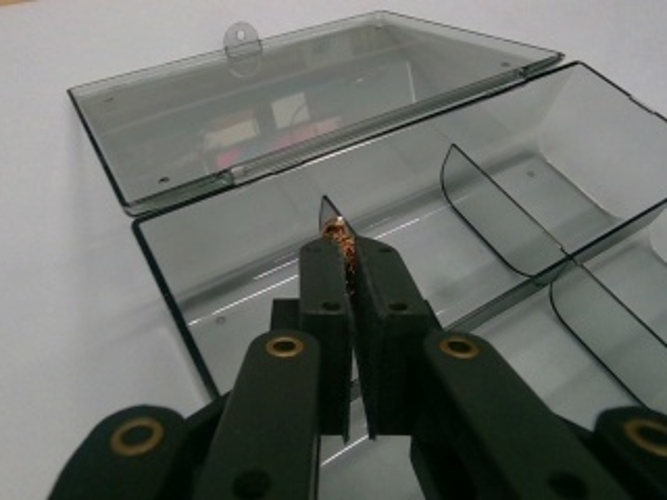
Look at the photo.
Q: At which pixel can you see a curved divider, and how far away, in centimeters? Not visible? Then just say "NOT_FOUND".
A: (492, 213), 18.3 cm
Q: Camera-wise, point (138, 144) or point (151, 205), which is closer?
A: point (151, 205)
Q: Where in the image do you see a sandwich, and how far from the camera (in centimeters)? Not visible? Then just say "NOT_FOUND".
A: NOT_FOUND
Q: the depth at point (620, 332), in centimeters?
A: 16.4
